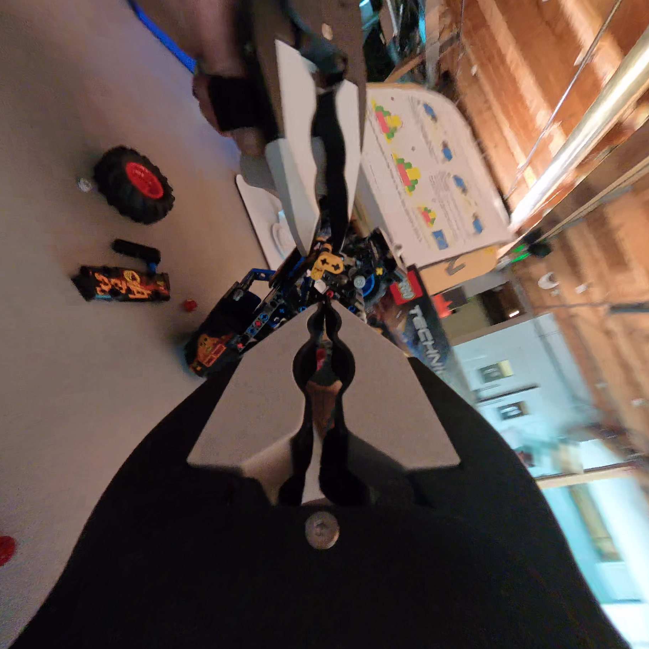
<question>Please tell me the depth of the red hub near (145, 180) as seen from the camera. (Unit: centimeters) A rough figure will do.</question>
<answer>I'd say 24 cm.</answer>
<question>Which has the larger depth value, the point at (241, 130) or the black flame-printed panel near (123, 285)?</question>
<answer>the black flame-printed panel near (123, 285)</answer>
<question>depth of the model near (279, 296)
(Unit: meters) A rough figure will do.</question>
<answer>Somewhere near 0.19 m.</answer>
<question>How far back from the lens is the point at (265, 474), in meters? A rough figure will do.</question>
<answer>Roughly 0.07 m.</answer>
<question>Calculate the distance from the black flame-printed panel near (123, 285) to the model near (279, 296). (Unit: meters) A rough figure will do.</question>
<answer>Close to 0.11 m.</answer>
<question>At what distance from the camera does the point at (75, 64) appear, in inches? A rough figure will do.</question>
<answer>That's 10 in.</answer>
